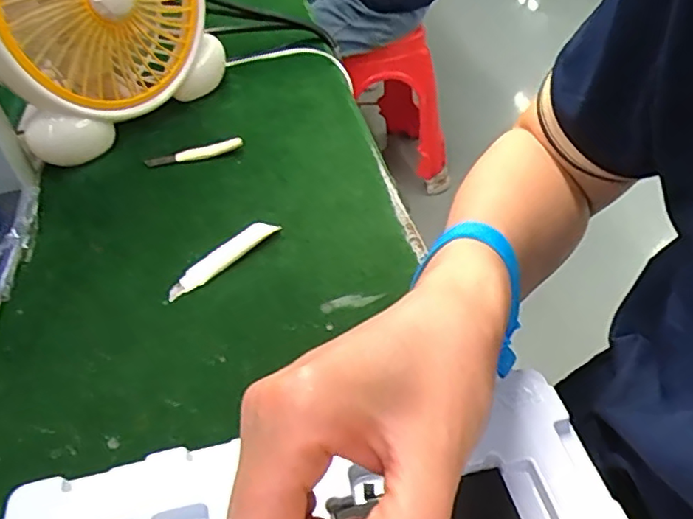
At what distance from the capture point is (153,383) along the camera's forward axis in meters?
0.352

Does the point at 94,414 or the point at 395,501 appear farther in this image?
the point at 94,414

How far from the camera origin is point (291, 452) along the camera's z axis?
163 mm

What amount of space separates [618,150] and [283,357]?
8.71 inches

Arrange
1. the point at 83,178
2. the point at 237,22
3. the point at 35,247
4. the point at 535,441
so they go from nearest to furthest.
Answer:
the point at 535,441 < the point at 35,247 < the point at 83,178 < the point at 237,22

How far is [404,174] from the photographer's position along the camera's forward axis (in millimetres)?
1792

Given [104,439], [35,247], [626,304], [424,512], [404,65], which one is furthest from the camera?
[404,65]

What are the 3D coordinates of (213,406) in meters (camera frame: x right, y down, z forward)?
(-0.076, 0.084, 0.337)

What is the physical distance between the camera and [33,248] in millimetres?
448

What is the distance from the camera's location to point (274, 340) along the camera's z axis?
37.0 centimetres

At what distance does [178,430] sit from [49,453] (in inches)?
2.71

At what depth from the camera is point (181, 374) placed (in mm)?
355

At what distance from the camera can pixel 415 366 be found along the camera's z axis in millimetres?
184

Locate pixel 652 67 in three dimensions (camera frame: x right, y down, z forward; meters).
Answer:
(0.135, -0.085, 0.261)

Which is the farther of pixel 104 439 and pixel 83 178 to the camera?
pixel 83 178

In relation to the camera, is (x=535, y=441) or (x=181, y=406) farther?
(x=181, y=406)

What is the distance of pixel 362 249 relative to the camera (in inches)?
16.85

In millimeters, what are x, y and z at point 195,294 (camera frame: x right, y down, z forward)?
(-103, 24, 404)

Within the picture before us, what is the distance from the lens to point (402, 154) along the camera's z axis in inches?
72.64

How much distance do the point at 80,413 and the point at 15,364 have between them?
6.3 cm

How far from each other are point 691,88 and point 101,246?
39.3cm

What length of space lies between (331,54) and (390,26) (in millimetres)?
778

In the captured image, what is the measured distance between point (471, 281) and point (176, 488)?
0.177 m
